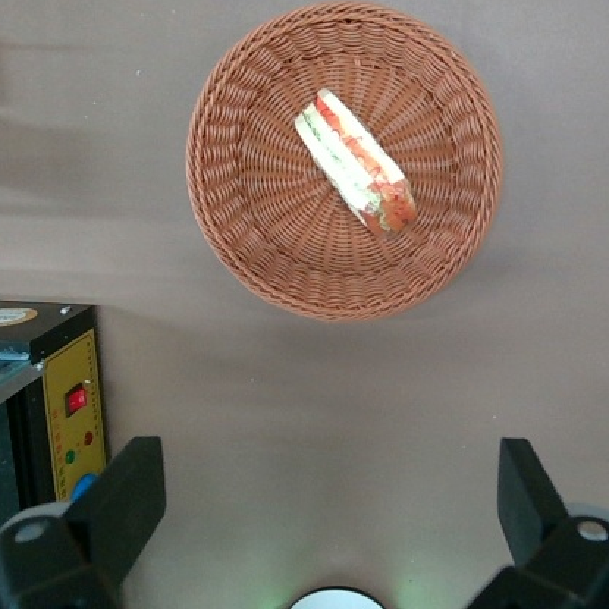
To get the tool pointing straight at the round reddish-brown wicker basket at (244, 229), which way do I go and by how much? (Unit: centimetres) Use signs: + is left and down. Answer: 12.1, -1.8
fingers to the sandwich how far
(Unit: centimetres) Answer: 34.7
How much further along its pointing direction must the tool tip go to reach the level of the round reddish-brown wicker basket? (Unit: centimetres) Answer: 42.1
